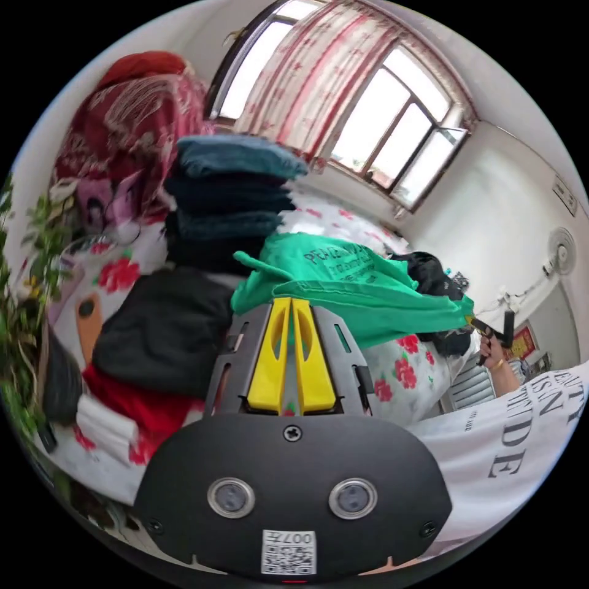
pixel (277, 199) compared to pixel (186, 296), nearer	pixel (186, 296)
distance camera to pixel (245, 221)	0.45 metres
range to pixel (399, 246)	1.67 metres
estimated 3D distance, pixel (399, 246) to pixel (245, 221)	1.81 metres
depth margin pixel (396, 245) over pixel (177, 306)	1.33 metres
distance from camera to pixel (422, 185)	1.51 metres
